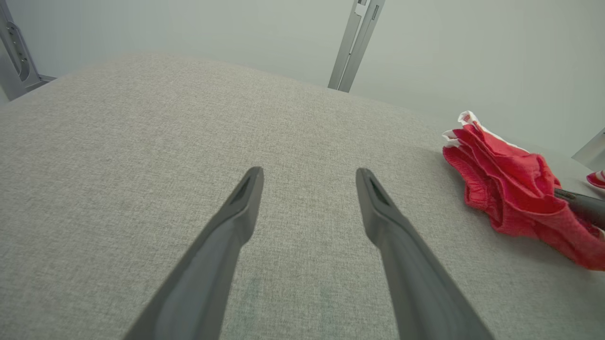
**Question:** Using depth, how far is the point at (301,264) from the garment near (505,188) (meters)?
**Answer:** 0.211 m

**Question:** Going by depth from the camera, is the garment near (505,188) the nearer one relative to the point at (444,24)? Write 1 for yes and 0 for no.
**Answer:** 1

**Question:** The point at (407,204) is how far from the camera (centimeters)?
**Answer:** 23.0 cm

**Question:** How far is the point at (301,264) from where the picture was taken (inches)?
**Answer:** 6.6 in

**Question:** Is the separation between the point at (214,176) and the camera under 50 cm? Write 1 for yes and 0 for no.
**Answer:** 1

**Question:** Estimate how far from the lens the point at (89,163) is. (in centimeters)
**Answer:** 18.6 cm

